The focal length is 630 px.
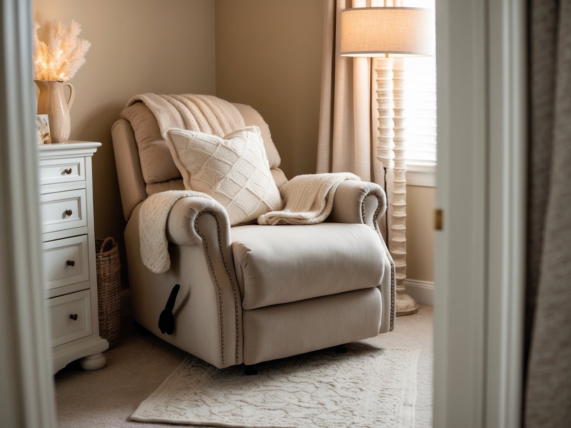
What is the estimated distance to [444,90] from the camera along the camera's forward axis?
3.35 ft

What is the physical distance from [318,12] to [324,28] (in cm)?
24

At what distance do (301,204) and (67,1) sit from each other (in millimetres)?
1407

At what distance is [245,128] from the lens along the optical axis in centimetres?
293

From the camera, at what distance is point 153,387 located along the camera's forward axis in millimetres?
2343

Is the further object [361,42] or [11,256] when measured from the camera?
[361,42]

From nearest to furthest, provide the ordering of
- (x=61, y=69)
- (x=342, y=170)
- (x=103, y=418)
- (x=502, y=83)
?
1. (x=502, y=83)
2. (x=103, y=418)
3. (x=61, y=69)
4. (x=342, y=170)

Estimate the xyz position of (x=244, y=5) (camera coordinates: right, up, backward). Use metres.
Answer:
(-0.24, 1.23, -3.74)

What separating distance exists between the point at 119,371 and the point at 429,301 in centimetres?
167

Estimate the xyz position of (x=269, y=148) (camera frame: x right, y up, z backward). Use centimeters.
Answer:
(-8, 33, -319)

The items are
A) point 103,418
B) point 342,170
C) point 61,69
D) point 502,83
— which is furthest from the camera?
point 342,170

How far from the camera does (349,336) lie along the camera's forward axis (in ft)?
8.31

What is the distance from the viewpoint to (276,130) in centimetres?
376

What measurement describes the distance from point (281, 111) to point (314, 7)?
0.61 meters

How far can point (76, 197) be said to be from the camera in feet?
7.99

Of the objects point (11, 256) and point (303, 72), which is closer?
point (11, 256)

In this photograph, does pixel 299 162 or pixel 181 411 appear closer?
pixel 181 411

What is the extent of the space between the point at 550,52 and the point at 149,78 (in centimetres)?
275

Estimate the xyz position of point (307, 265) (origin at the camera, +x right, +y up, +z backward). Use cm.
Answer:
(8, -19, -234)

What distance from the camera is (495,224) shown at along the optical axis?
97cm

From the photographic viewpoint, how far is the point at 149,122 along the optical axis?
9.39 ft

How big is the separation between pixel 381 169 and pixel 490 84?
93.1 inches

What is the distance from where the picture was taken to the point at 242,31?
12.4ft
